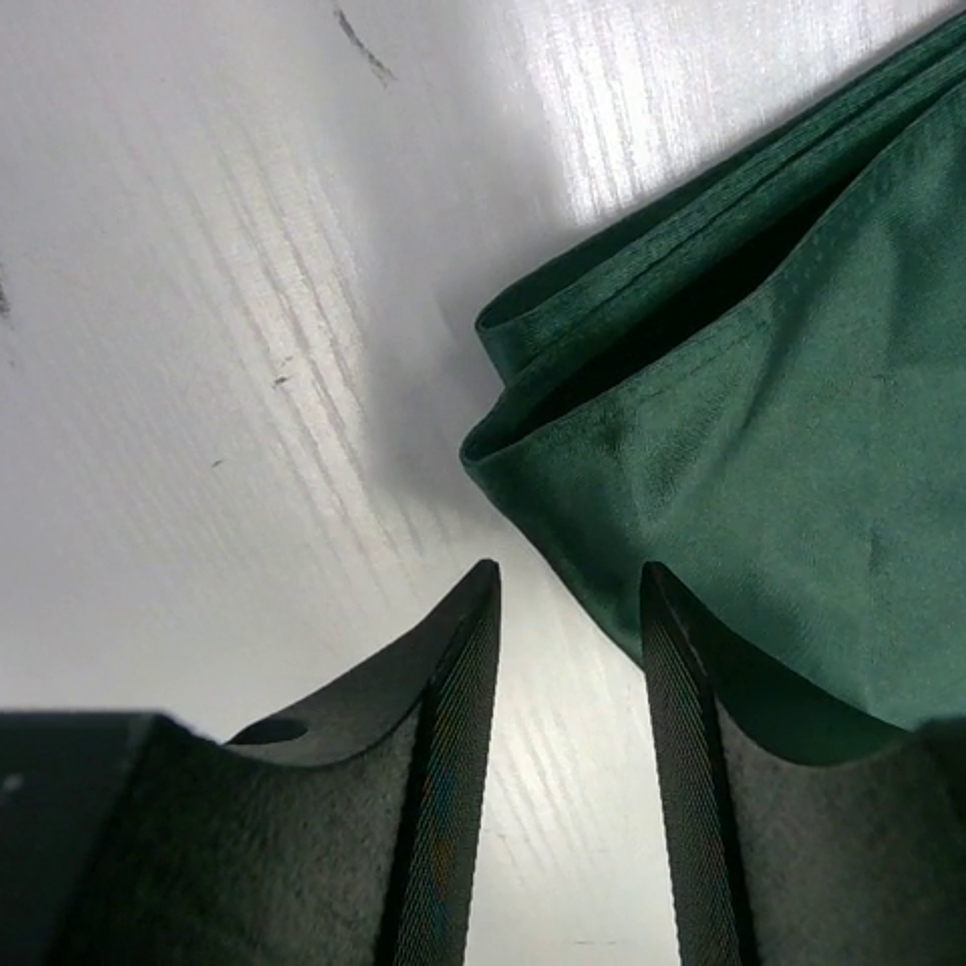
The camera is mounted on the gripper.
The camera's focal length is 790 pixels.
side-to-side offset of the dark green napkin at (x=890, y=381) from fingertips
(Unit: meters)

0.06 to the right

The dark green napkin — how far ahead of the fingertips along the approach axis, in meters? Digits only.

0.03

